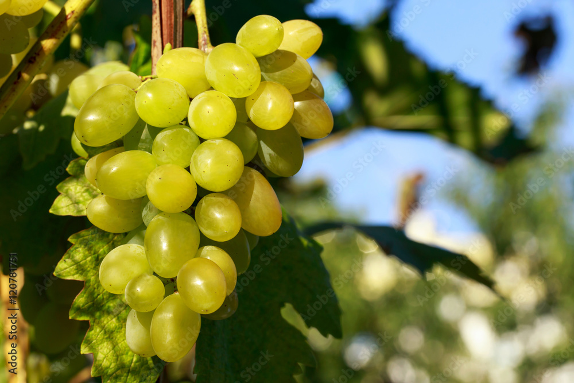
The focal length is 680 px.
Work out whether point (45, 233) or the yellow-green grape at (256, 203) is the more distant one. That's point (45, 233).
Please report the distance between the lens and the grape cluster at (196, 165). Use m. 0.233 meters, roughly.
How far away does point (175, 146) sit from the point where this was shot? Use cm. Somewhere near 23.6 centimeters.
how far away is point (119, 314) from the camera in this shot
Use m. 0.250 meters, roughly.
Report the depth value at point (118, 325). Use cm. Close to 24.9 centimeters.
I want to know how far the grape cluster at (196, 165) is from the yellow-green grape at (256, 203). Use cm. Estimated: 2.5 centimeters.
